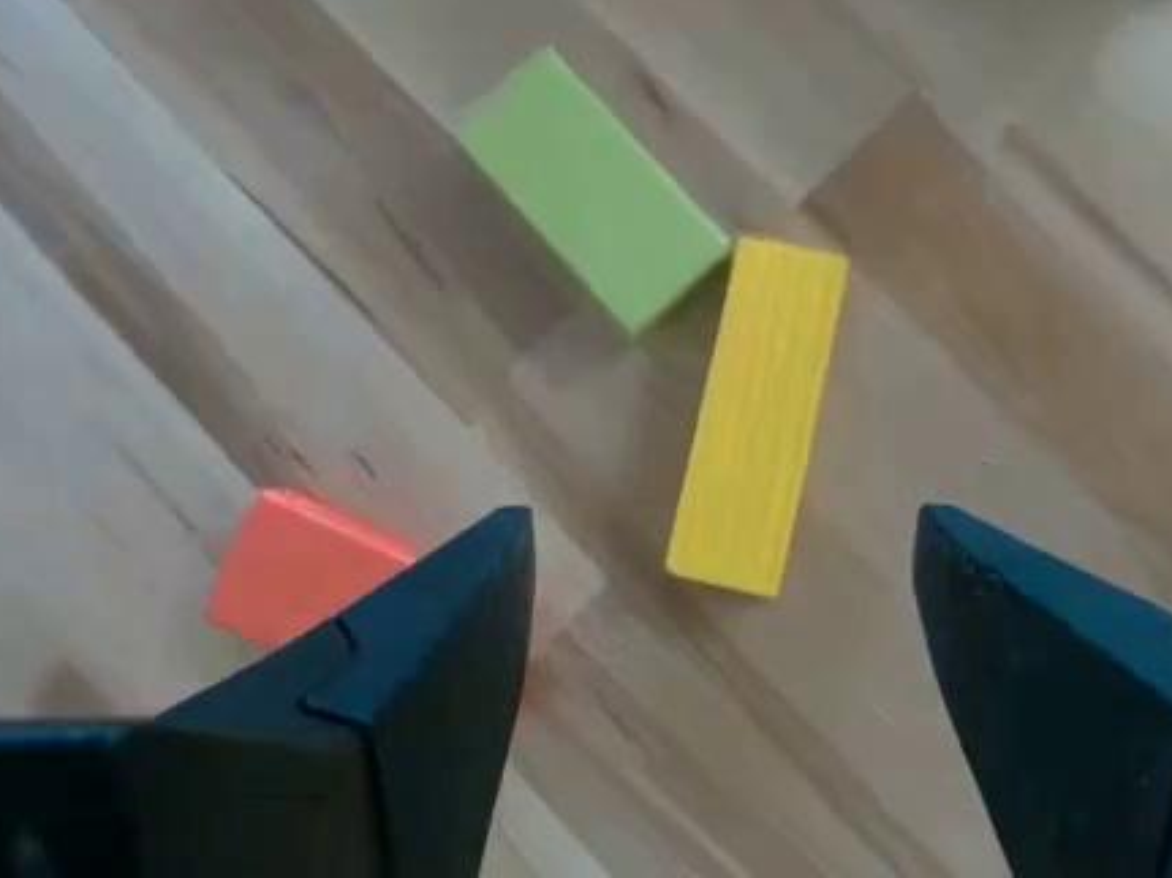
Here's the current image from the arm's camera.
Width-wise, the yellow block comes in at 24 mm.
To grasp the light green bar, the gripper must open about 29 mm.
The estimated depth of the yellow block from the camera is 187 mm.
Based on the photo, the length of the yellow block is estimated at 72 mm.
